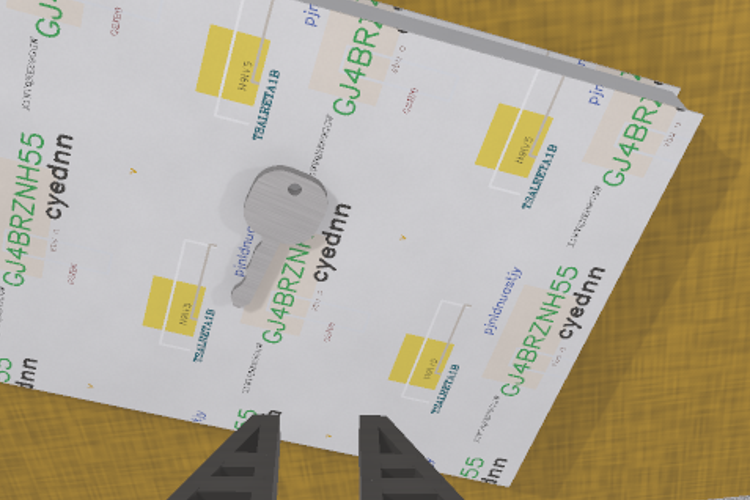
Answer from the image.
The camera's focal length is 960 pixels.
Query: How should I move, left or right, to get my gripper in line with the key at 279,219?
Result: That's left.
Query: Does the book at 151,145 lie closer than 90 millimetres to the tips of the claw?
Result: No
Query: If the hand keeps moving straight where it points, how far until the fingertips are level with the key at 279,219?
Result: 11.7 centimetres from the fingertips.
